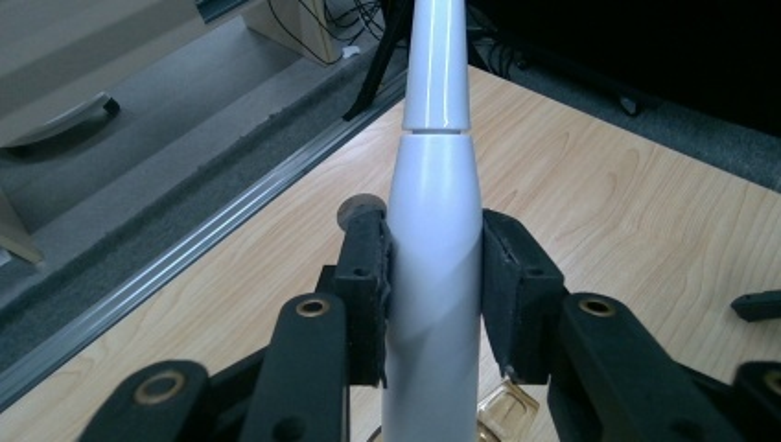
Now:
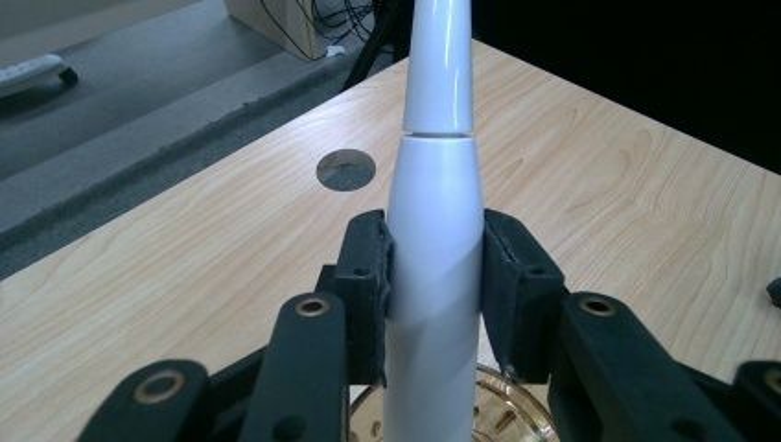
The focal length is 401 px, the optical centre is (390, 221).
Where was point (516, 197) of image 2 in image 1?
hidden
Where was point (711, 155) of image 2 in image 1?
[696, 170]
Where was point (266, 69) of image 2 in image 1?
[287, 77]
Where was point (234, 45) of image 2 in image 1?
[255, 56]
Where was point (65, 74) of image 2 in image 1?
[108, 105]
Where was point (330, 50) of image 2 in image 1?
[346, 52]
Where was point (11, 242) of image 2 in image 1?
[84, 265]
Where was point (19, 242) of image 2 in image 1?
[90, 264]
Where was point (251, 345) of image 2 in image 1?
hidden
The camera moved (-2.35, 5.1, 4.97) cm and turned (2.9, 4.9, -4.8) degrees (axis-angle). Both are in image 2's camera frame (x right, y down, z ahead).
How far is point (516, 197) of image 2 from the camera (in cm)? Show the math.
In image 1: hidden, so can't triangulate
Depth by eye: about 31.0 cm
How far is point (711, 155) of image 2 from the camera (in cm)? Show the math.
In image 1: (696, 170)
Lens distortion: small
Without the rotation = (696, 170) rotated by (-2.9, -4.9, 4.8) degrees = (646, 216)
Disparity in x = 646 - 711 = -65 px
Pixels from centre = 646 - 390 = 256 px
Depth = (focal length * move right - pixels from centre * move ahead) / disparity = (401 * (-2.35) - 256 * 4.97) / (-65) = (-942.35 - 1272.32) / (-65) = -2214.67 / (-65) = 34.1 cm
